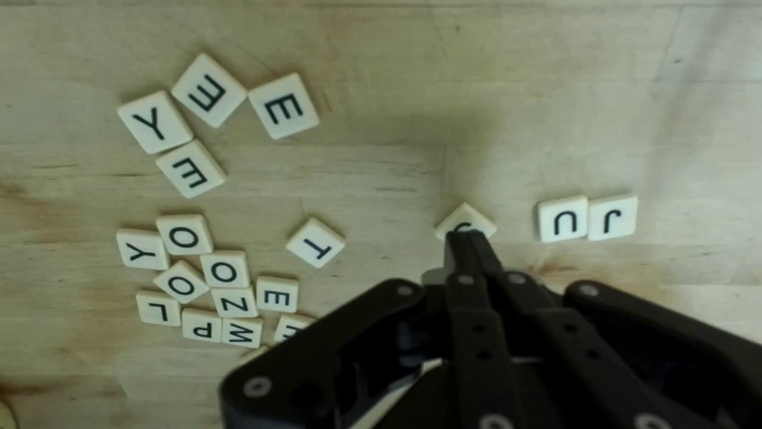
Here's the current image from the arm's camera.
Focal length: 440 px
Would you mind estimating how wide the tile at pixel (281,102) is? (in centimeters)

1.9 cm

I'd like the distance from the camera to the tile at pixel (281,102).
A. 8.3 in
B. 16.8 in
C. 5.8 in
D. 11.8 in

C

